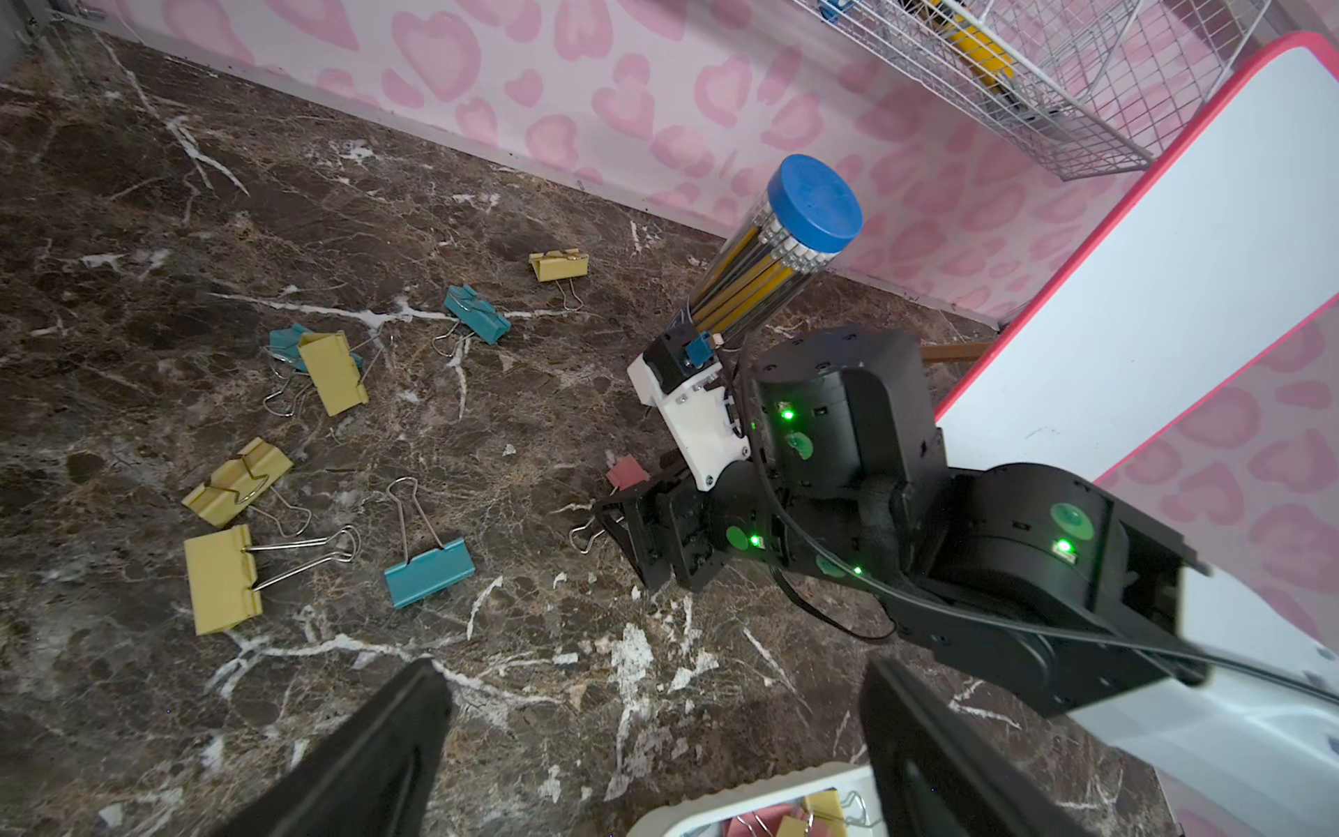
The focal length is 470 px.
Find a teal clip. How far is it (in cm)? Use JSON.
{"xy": [467, 306], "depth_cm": 38.7}
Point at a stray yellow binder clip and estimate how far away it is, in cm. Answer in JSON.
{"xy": [560, 263], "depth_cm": 44.1}
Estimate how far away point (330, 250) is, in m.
0.377
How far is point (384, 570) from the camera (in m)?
0.310
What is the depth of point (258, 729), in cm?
26.0
